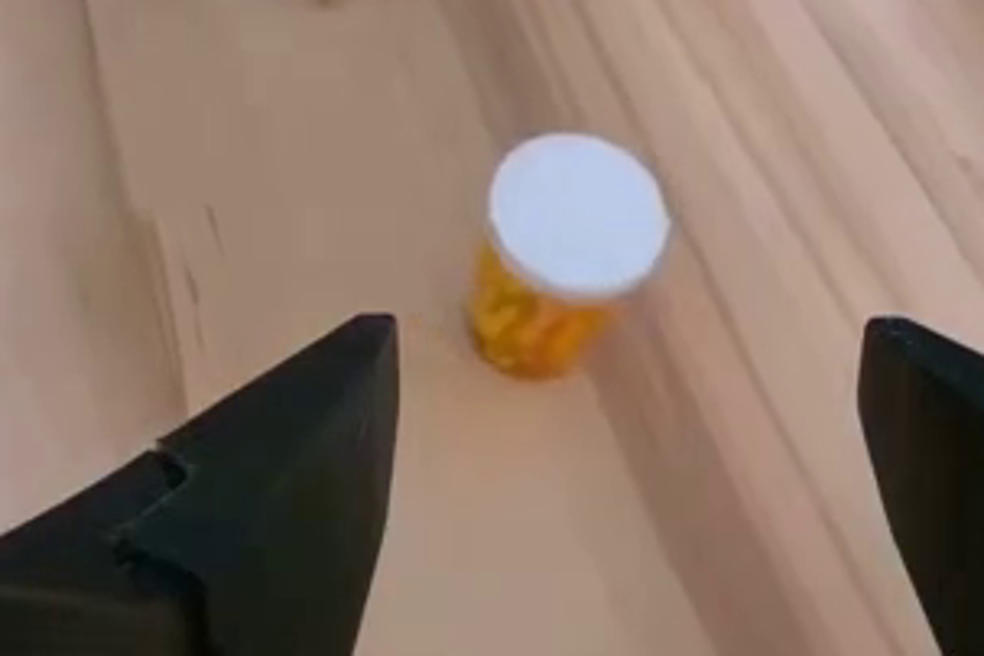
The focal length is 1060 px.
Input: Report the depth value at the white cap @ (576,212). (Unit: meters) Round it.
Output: 0.26
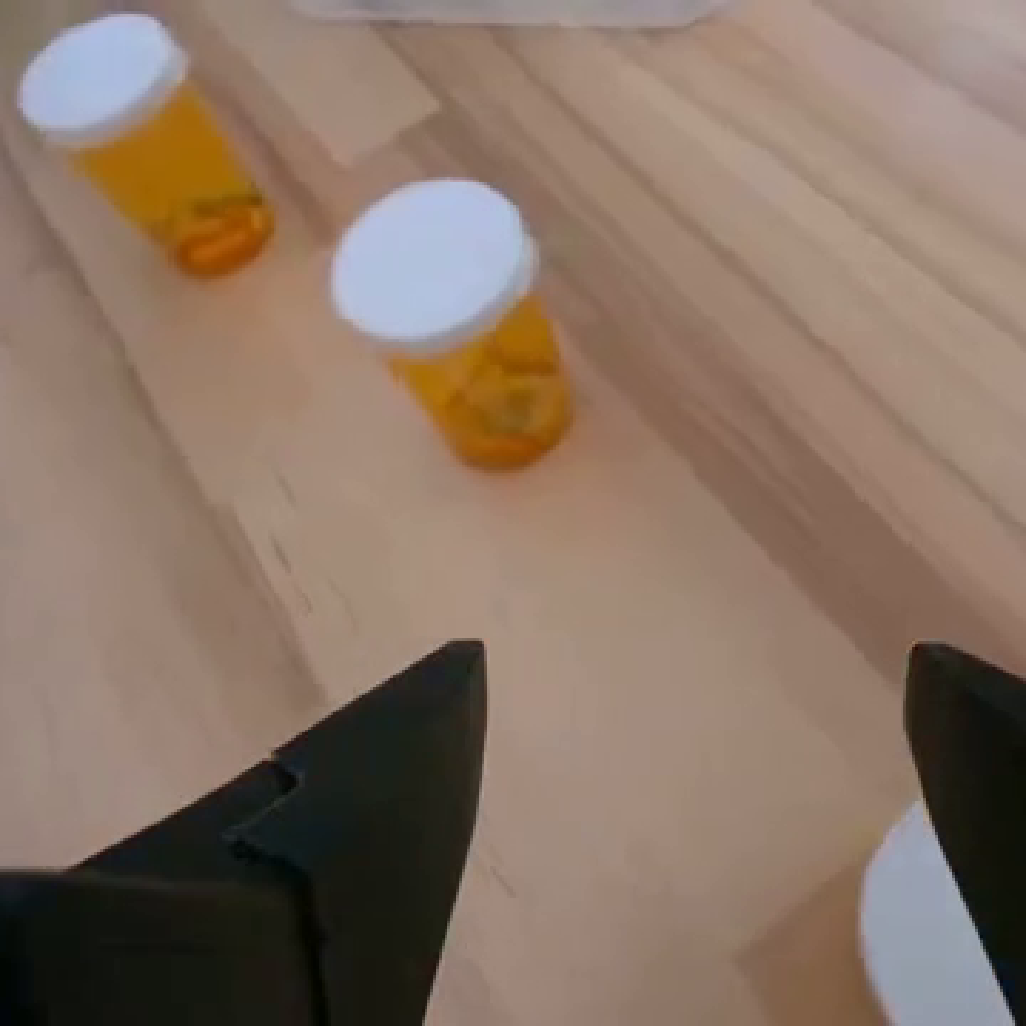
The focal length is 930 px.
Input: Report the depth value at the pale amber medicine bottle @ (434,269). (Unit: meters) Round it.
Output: 0.20
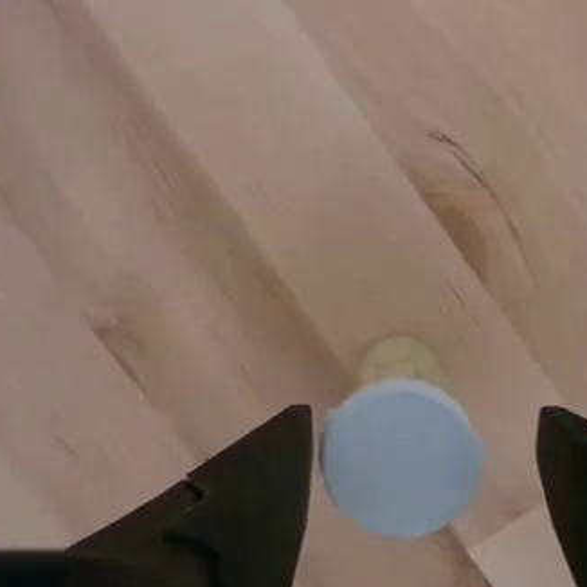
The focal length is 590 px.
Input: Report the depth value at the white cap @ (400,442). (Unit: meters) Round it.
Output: 0.09
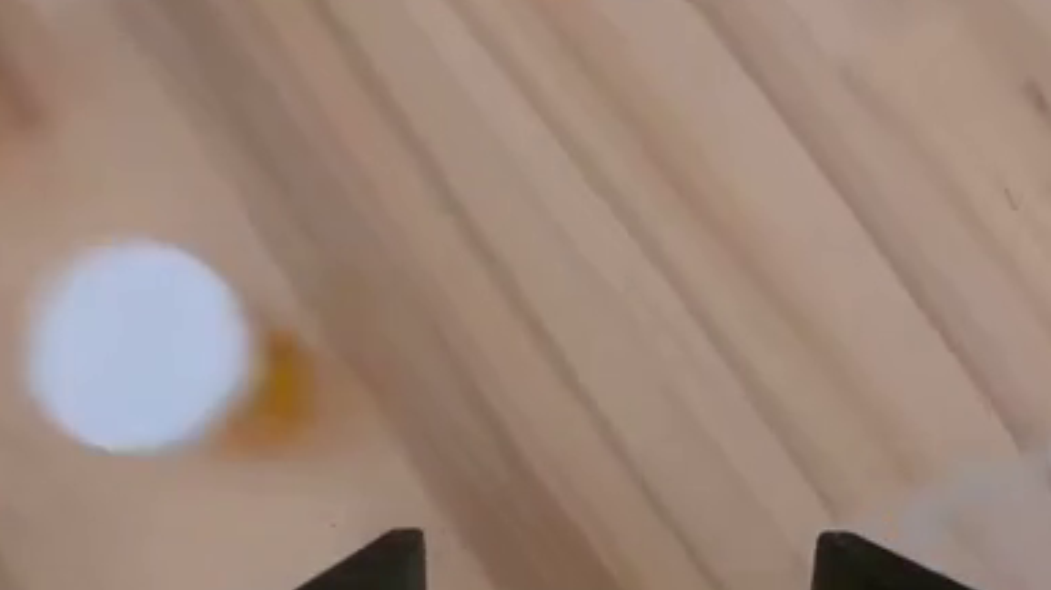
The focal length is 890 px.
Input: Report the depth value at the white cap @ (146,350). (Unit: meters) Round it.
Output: 0.19
